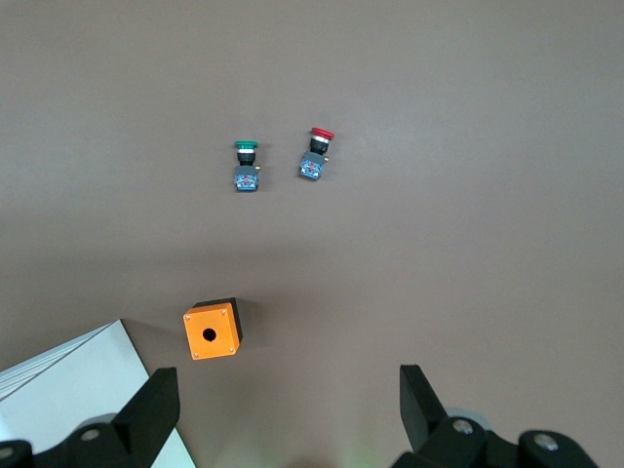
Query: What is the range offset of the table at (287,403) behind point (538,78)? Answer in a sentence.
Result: Depth difference is 91mm.
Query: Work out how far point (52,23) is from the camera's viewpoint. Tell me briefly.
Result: Somewhere near 600mm.
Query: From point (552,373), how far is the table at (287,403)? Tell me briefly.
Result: About 480mm.
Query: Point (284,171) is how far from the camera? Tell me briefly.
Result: Maybe 628mm.
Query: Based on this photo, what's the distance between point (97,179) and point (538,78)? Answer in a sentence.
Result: My estimate is 744mm.
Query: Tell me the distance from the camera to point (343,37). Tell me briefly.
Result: Roughly 594mm.
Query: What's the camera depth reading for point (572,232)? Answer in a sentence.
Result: That's 631mm.
